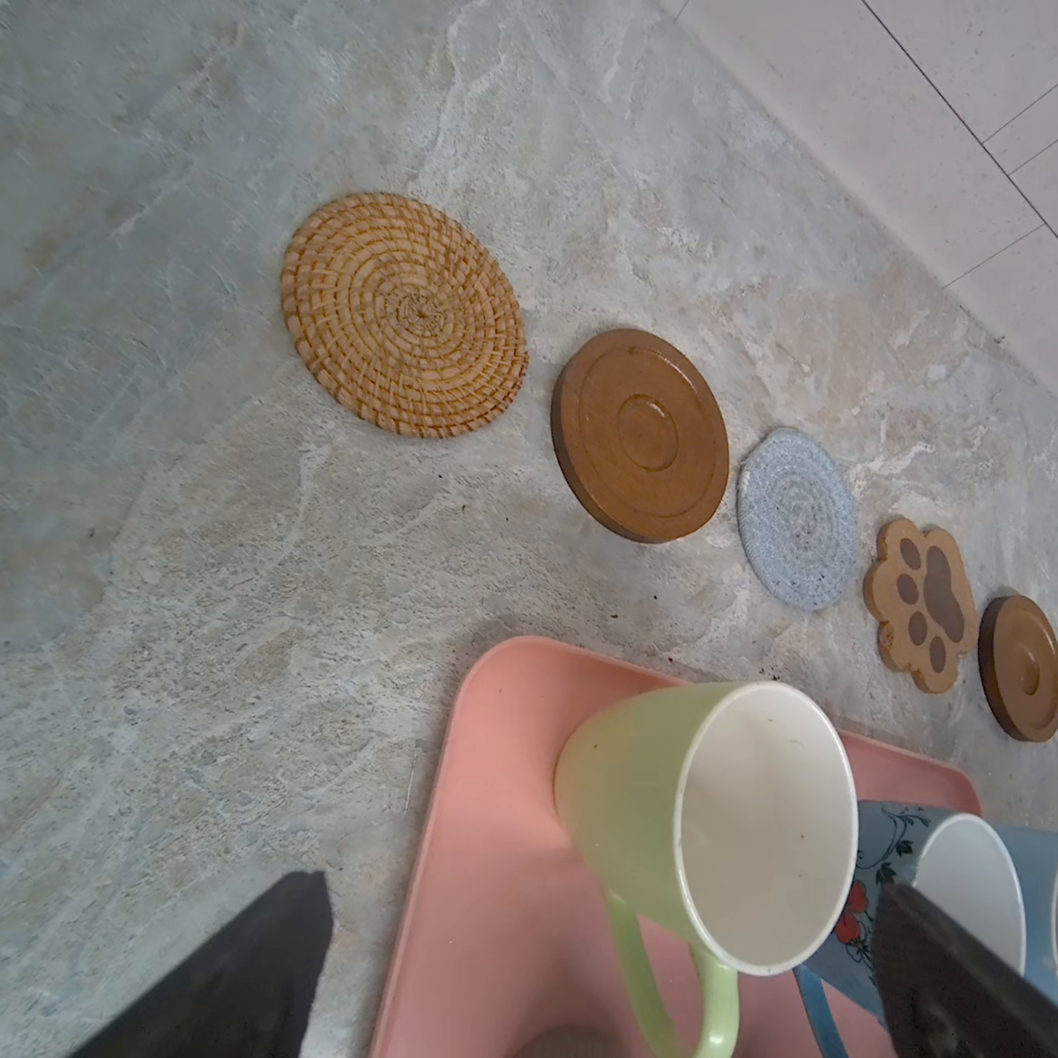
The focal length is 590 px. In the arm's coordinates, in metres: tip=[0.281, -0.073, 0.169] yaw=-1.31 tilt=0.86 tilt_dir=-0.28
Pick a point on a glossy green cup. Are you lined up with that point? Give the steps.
Glossy green cup: at (628, 805)
Going straight down, the gripper lands at: (381, 798)
Error right in the picture ≈ 0.064 m
Error up in the picture ≈ -0.001 m
Picture right, in the arm's axes = (cos(yaw), sin(yaw)) = (cos(-1.31), sin(-1.31)) = (0.258, -0.966)
Picture up, in the arm's axes = (-sin(yaw), cos(yaw)) = (0.966, 0.258)
Move = error right × picture right + error up × picture up = 0.064 × (0.258, -0.966) + (-0.001) × (0.966, 0.258) = (0.016, -0.062) m
Target = tip + move = (0.281, -0.073) + (0.016, -0.062) = (0.297, -0.135) m
Distance to move = √(0.016² + (-0.062)²) = 0.064 m
Lined up (within 0.02 m)? 0.064 ≥ 0.02, so no
